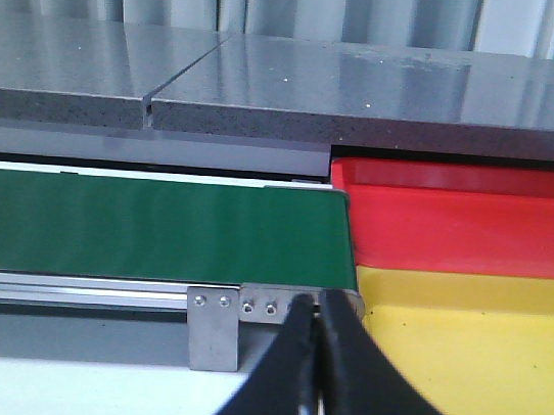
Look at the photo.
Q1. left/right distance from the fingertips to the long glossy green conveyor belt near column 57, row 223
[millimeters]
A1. Left 195 millimeters

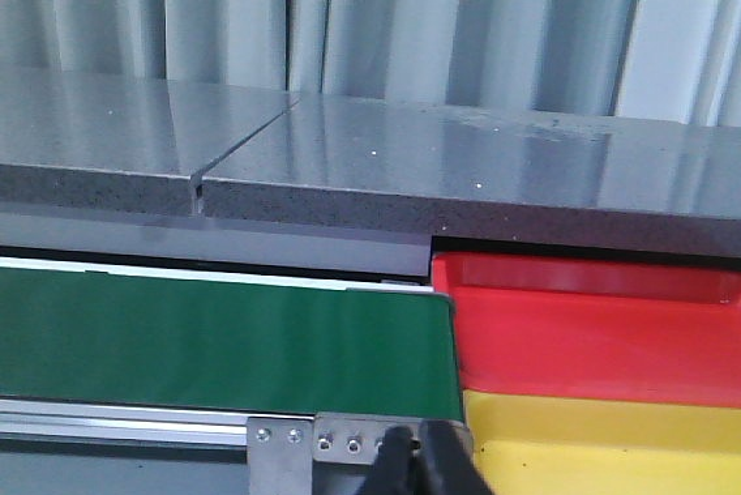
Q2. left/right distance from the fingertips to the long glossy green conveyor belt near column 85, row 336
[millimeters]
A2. Left 195 millimeters

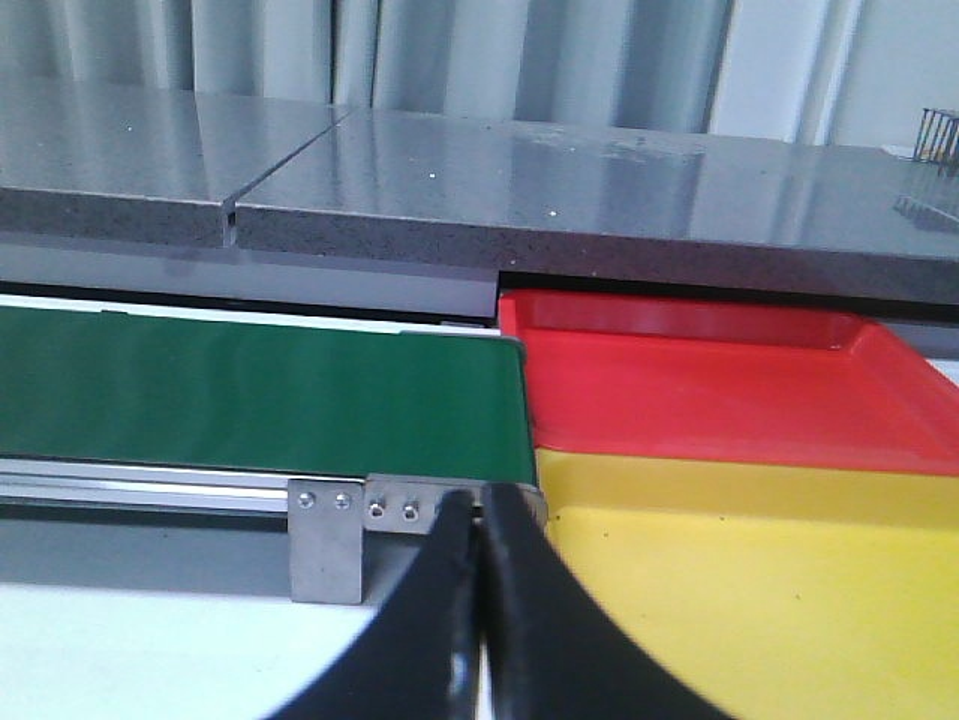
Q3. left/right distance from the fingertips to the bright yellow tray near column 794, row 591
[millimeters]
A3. Right 155 millimeters

